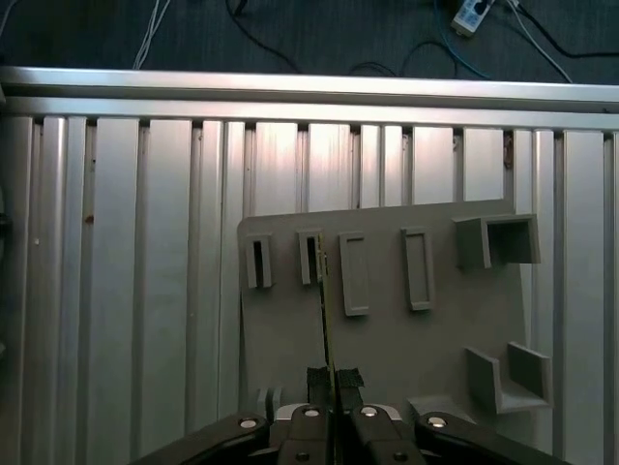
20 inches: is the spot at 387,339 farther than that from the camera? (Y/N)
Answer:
N
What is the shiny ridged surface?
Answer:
It is a silvery metal work surface with long parallel grooves.
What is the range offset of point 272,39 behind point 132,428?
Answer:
33.9 inches
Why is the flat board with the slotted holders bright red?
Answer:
The board isn't red; it is grey.
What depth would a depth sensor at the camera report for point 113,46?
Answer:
44.6 inches
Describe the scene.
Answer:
A gripper reaches in from the bottom of the view, over a grooved metal surface. A grey board with slotted and open box-like holders lies on the surface. Beyond the metal edge, several cables run across a dark area.
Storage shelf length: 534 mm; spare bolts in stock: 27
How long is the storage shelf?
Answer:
534 mm
